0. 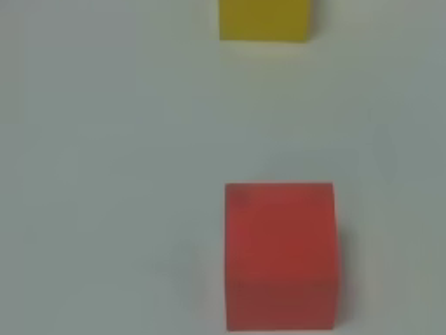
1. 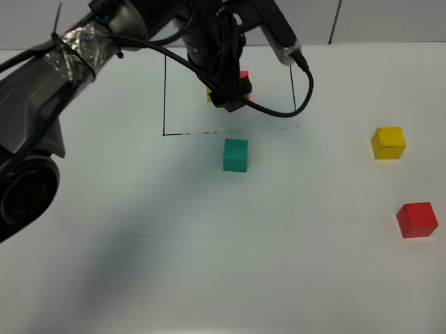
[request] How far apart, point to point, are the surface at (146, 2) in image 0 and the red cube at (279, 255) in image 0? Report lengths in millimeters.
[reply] 180
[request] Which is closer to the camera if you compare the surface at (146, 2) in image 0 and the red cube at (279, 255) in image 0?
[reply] red cube at (279, 255) in image 0
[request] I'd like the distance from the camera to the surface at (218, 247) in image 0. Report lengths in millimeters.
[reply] 414
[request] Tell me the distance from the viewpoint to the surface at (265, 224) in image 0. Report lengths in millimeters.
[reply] 373
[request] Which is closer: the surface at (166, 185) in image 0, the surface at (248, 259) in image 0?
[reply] surface at (248, 259) in image 0
